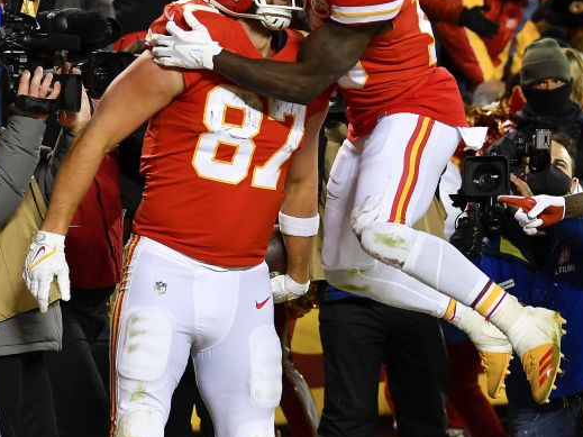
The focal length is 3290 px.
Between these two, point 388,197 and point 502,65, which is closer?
point 388,197

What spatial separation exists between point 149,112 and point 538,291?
2921 mm

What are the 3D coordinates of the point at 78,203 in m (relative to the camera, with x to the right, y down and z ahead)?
(-0.66, -0.04, 10.11)

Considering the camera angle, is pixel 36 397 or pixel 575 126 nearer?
pixel 36 397

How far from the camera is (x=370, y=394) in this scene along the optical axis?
43.0 feet

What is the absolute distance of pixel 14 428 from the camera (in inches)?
401

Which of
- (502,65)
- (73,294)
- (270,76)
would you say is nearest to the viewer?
(270,76)

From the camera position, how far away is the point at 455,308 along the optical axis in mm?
11197

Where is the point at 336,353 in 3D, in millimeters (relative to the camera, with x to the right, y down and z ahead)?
(180, 539, 13179)

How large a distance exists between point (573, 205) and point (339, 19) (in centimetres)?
169

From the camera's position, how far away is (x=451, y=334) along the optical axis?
14.5m

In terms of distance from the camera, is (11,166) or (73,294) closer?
(11,166)

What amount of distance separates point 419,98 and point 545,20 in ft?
32.7

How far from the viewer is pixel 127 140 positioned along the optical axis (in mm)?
12435

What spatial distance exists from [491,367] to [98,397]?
1.57 metres

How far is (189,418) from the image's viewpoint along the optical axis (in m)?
13.0

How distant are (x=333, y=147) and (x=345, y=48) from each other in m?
3.62

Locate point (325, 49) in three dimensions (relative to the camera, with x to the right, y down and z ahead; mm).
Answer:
(104, -522, 10213)

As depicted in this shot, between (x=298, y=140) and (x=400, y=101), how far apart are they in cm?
73

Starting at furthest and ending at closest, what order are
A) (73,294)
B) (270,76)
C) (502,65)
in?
(502,65), (73,294), (270,76)

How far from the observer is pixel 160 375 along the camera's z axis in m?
10.0

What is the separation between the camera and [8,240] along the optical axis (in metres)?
10.4

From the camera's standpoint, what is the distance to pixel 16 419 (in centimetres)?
1022
